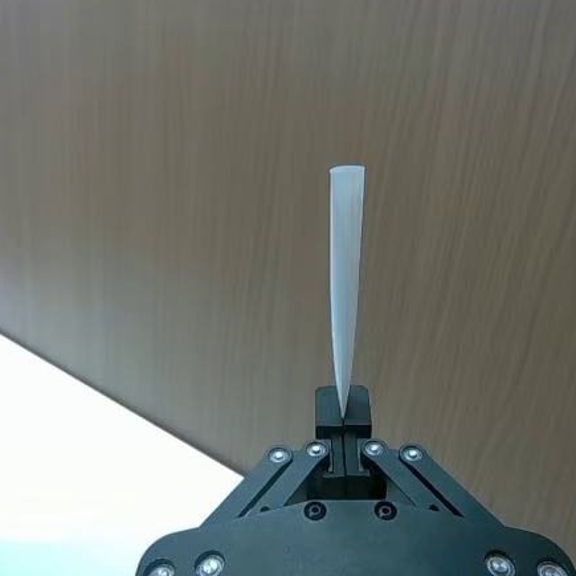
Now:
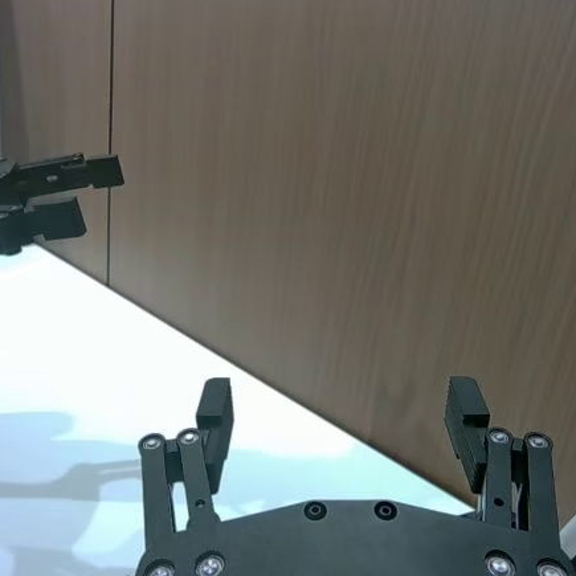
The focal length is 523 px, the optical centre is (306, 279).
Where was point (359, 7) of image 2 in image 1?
[210, 47]
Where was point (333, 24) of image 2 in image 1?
[186, 63]
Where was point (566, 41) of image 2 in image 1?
[396, 89]
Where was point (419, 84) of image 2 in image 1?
[270, 125]
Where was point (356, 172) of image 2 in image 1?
[221, 211]
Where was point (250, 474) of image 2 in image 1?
[130, 525]
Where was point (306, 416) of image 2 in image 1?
[194, 453]
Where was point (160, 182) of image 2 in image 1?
[34, 217]
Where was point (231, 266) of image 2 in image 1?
[111, 304]
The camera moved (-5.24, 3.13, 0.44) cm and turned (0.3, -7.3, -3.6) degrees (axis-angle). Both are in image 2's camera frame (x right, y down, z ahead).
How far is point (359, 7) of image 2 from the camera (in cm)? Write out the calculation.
Match in image 1: (210, 47)
Lens distortion: small
With the camera's turn undone = (210, 47) rotated by (-0.3, 7.3, 3.6) degrees = (292, 50)
Disparity in x = 292 − 359 = -67 px
Pixels from centre = 292 − 306 = -14 px
Depth = (focal length × move right − pixels from centre × move ahead) ÷ disparity = (523 × (-5.24) − (-14) × 0.44) ÷ (-67) = (-2740.52 − (-6.16)) ÷ (-67) = -2734.36 ÷ (-67) = 40.8 cm
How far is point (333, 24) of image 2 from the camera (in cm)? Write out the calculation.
Match in image 1: (186, 63)
Lens distortion: small
With the camera's turn undone = (186, 63) rotated by (-0.3, 7.3, 3.6) degrees = (268, 65)
Disparity in x = 268 − 333 = -65 px
Pixels from centre = 268 − 306 = -38 px
Depth = (focal length × move right − pixels from centre × move ahead) ÷ disparity = (523 × (-5.24) − (-38) × 0.44) ÷ (-65) = (-2740.52 − (-16.72)) ÷ (-65) = -2723.8 ÷ (-65) = 41.9 cm
